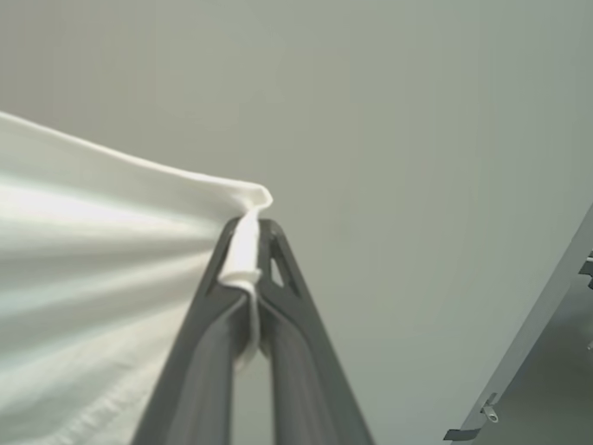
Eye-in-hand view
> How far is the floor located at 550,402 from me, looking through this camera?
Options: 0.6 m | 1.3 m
1.3 m
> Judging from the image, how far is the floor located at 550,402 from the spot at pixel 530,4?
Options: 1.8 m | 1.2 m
1.2 m
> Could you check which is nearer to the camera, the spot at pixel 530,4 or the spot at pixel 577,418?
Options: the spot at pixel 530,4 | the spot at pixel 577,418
the spot at pixel 530,4
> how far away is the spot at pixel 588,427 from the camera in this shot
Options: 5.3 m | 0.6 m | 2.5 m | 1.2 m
1.2 m
